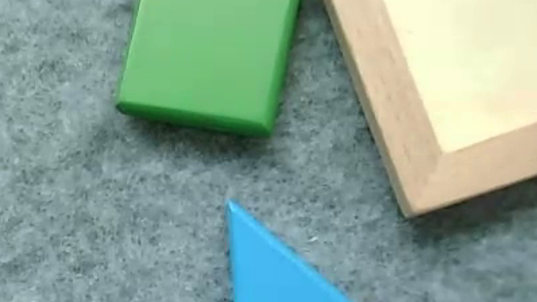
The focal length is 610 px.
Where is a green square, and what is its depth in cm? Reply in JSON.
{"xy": [213, 22], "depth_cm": 13.3}
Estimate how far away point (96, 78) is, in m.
0.146
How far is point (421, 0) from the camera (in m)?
0.132
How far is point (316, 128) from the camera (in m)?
0.137
